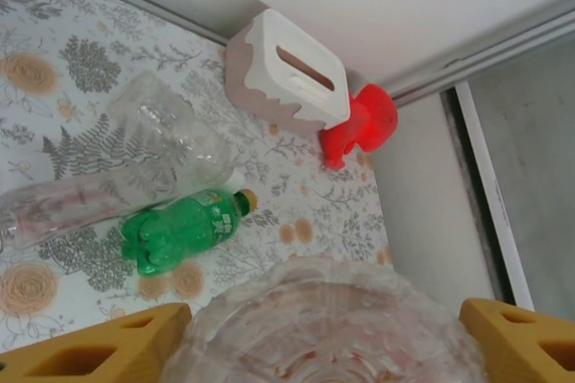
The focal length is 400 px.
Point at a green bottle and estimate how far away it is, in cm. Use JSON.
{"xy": [186, 228], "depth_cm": 38.2}
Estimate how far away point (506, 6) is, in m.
0.698
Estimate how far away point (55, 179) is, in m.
0.354
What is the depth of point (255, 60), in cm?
51.6
